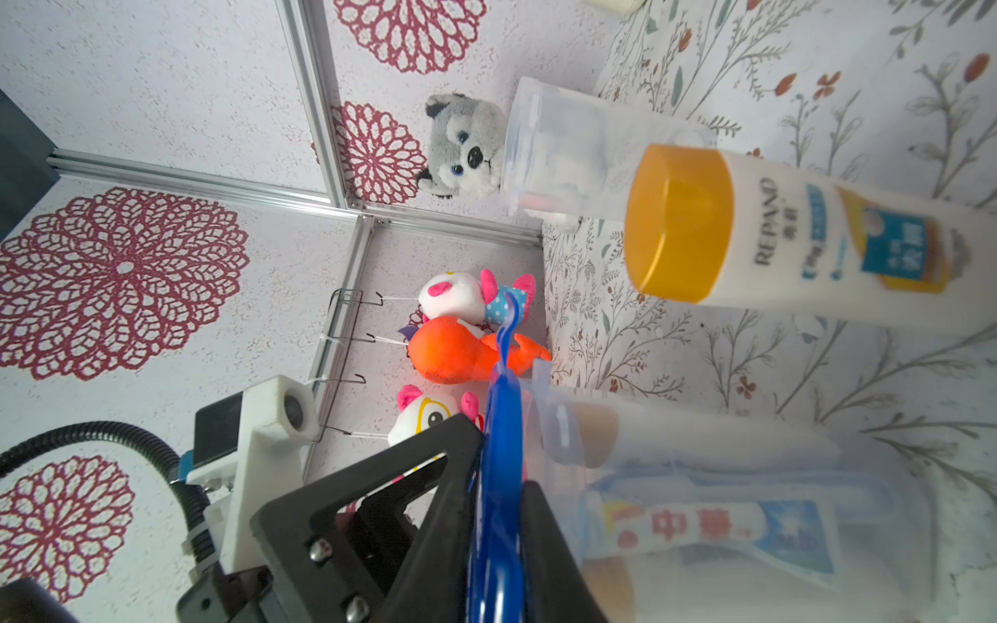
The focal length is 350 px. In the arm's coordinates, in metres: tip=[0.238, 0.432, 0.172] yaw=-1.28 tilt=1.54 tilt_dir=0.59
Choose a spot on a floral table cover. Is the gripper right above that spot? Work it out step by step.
Floral table cover: at (853, 89)
Going straight down, the gripper lands at: (995, 530)
Gap right in the image ≈ 0.078 m (as if seen from straight overhead; perspective puts the point's pixel left of the landing spot)
Gap up in the image ≈ 0.147 m
Image right, in the arm's axes = (cos(yaw), sin(yaw)) = (cos(-1.28), sin(-1.28)) = (0.287, -0.958)
Image up, in the arm's axes = (-sin(yaw), cos(yaw)) = (0.958, 0.287)
Move = gap right * image right + gap up * image up = 0.078 * (0.287, -0.958) + 0.147 * (0.958, 0.287) = (0.163, -0.033) m
Goal = tip + move = (0.238, 0.432) + (0.163, -0.033) = (0.401, 0.399) m
Distance to move = sqrt(0.163^2 + (-0.033)^2) = 0.166 m
Lined up (within 0.02 m)? 0.166 >= 0.02, so no
